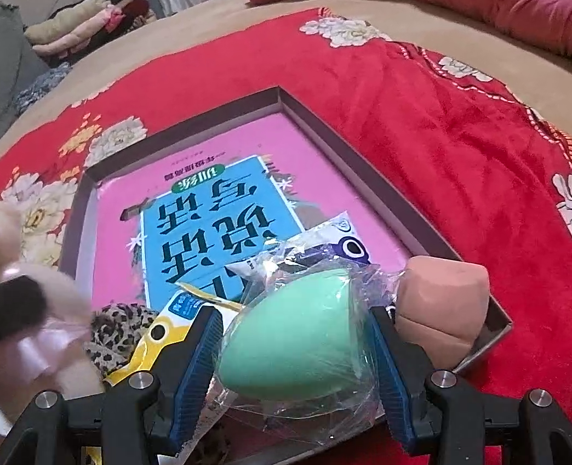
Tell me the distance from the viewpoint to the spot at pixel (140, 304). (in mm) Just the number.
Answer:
209
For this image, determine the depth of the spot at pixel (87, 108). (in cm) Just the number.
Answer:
56.2
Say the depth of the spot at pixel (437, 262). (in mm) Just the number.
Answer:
128
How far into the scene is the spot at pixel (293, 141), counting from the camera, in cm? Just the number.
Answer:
29.5
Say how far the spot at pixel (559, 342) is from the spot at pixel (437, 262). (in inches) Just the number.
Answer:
3.6
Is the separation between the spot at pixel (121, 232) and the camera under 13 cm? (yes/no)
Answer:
no
